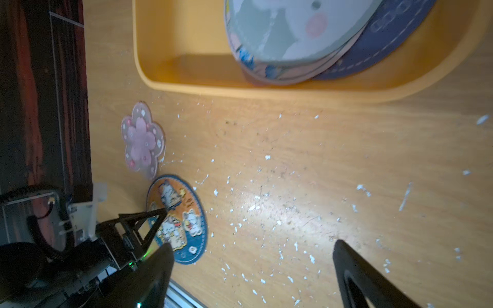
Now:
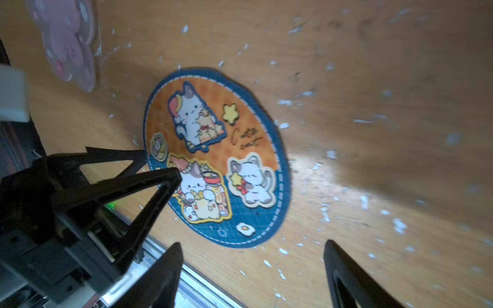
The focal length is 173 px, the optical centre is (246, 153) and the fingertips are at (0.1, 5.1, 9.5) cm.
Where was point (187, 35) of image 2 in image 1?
[213, 163]
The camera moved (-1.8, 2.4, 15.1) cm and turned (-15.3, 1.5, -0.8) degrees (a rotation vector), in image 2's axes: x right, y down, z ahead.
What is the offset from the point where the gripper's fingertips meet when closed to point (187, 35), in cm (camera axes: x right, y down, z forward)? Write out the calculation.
Same point in image 1: (213, 163)
Lens distortion: small, but non-square pixels can throw off triangulation
Depth by eye ~ 13.7 cm
Right of the camera ~ -4.7 cm
Down from the camera ~ -8.7 cm
Offset = (right, down, depth) - fingertips = (-4.7, -8.7, 13.7) - (0.1, 5.1, 9.5) = (-4.8, -13.8, 4.2) cm
Between the fingers? no
